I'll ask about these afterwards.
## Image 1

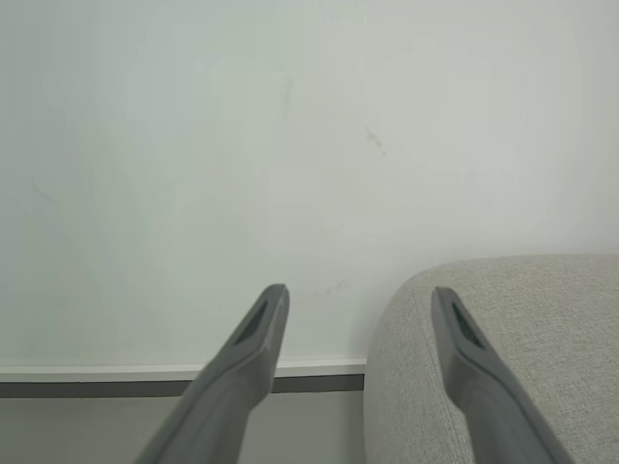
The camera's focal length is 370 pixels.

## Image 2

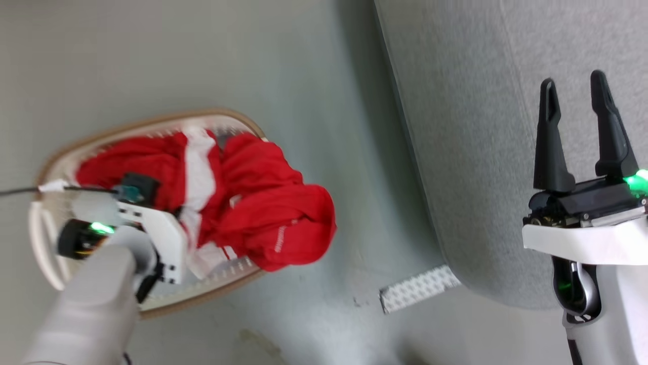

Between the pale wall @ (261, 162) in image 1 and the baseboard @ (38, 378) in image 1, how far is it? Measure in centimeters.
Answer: 53.3 centimeters
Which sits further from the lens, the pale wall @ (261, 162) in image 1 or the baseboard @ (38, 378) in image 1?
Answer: The baseboard
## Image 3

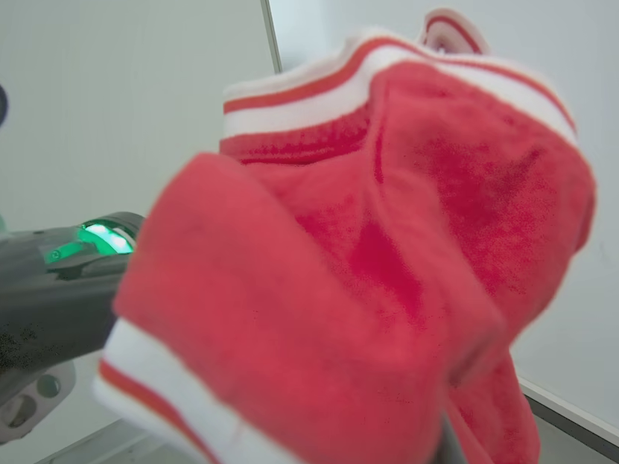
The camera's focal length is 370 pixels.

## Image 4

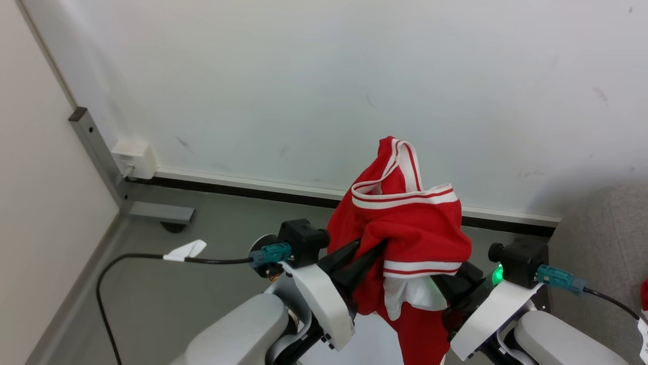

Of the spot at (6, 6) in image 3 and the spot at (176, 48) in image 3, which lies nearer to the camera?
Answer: The spot at (6, 6) in image 3
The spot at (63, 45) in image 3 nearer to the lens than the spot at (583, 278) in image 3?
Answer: No
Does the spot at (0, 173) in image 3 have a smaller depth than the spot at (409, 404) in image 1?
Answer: No
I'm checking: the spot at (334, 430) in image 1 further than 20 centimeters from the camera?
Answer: Yes
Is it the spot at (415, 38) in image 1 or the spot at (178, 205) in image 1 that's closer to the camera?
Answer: The spot at (415, 38) in image 1
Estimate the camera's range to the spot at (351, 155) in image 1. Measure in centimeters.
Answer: 46.1 centimeters
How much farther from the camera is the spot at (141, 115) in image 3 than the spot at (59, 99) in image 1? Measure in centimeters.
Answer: 20.3 centimeters
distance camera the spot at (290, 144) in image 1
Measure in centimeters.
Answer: 46.1 centimeters
